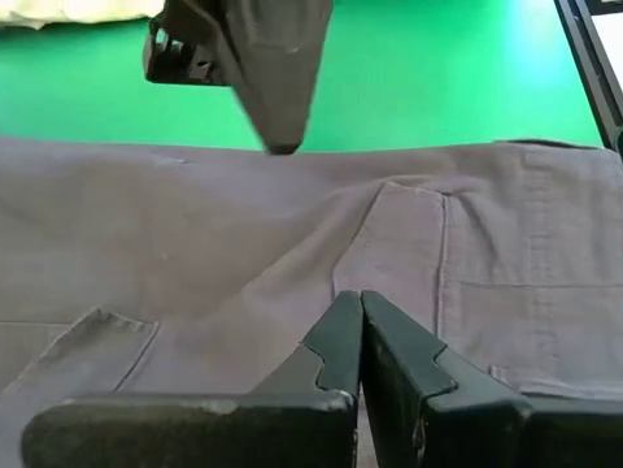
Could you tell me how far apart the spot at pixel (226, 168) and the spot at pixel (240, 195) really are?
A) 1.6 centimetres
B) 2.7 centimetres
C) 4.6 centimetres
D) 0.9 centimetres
B)

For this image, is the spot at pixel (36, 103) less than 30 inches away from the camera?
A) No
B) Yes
B)

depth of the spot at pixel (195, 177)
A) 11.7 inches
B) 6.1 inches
A)

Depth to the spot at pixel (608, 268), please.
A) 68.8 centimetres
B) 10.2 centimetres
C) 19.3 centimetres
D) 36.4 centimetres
C)

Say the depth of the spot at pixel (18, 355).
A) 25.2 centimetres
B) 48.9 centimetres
A)

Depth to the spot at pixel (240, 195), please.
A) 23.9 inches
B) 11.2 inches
B)

